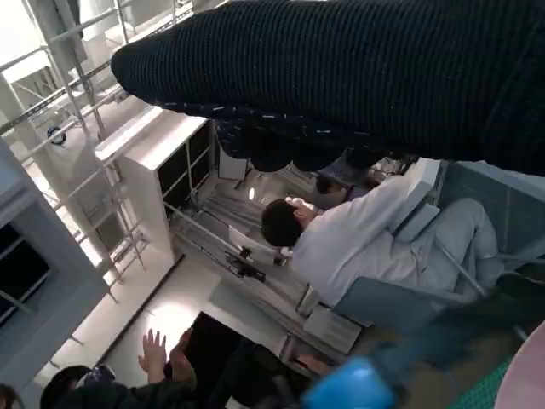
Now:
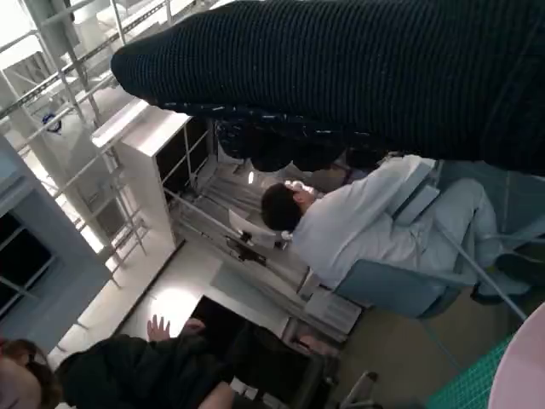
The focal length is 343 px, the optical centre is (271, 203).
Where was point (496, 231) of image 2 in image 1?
[497, 251]
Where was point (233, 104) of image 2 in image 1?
on the gripper
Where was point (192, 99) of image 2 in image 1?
on the gripper
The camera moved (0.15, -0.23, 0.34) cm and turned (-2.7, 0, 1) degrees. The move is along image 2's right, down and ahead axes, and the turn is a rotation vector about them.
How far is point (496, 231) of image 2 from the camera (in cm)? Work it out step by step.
Match in image 1: (497, 251)
Lens distortion: small
Corrected for the turn = (497, 251) rotated by (2.7, 0, -1) degrees = (496, 231)
Disparity in x = 496 - 496 = 0 px, too small to triangulate
Estimated depth ≈ 115.5 cm
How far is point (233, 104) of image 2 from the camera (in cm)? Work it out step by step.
Match in image 1: it moves with the camera, so can't triangulate
Estimated depth ≈ 7.9 cm
